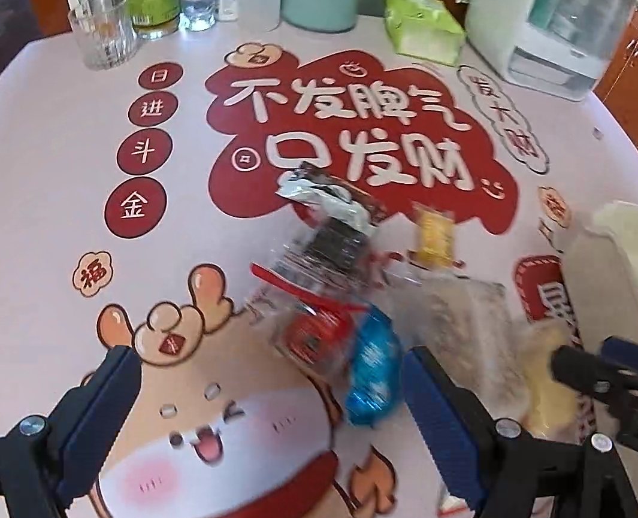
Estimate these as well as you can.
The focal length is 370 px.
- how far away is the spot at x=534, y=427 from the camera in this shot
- 21.3 cm
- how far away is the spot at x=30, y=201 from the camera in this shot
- 26.2 cm
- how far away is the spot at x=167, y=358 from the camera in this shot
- 22.4 cm
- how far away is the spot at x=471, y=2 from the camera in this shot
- 46.9 cm
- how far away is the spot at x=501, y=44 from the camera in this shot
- 43.9 cm
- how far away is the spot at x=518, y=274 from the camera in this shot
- 30.5 cm
